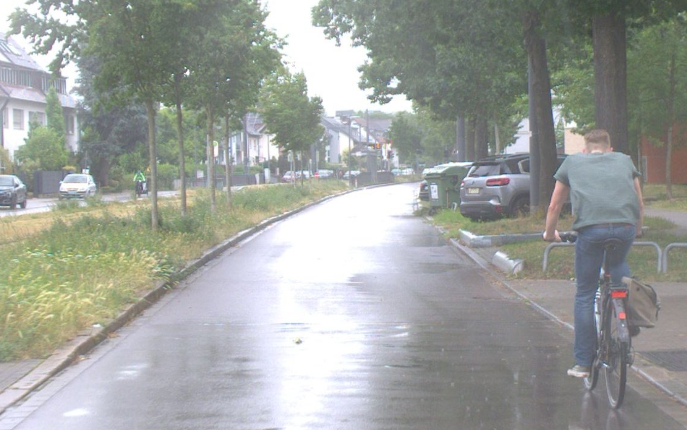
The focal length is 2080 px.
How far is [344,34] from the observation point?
65715 millimetres

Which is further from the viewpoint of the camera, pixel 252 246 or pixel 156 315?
pixel 252 246

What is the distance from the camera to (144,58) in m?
35.5

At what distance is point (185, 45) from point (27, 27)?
9.38 feet

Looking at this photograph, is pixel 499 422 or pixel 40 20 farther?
pixel 40 20

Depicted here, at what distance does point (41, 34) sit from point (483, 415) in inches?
954

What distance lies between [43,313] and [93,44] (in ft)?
63.2

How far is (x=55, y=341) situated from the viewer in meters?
16.9

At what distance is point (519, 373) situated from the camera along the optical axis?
12.1 m

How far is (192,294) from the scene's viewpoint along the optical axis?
24743 mm

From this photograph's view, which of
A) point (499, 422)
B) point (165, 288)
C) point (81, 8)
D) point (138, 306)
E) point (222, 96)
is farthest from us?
point (222, 96)

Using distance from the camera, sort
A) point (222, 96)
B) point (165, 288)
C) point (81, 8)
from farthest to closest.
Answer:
point (222, 96), point (81, 8), point (165, 288)

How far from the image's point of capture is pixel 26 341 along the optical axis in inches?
662

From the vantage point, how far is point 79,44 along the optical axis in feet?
118

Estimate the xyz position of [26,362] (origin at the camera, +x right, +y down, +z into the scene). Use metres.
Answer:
(-2.47, 1.14, 16.23)

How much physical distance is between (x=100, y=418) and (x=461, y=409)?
219 cm

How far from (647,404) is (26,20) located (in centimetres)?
2442

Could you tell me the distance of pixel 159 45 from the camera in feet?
116

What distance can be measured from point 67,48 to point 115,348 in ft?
62.5

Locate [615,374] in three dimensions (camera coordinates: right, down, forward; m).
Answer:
(1.69, 0.98, 12.92)

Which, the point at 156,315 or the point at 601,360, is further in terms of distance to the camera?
the point at 156,315

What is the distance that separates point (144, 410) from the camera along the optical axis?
1282 cm

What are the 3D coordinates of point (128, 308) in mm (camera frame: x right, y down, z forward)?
(-2104, 907, 20404)
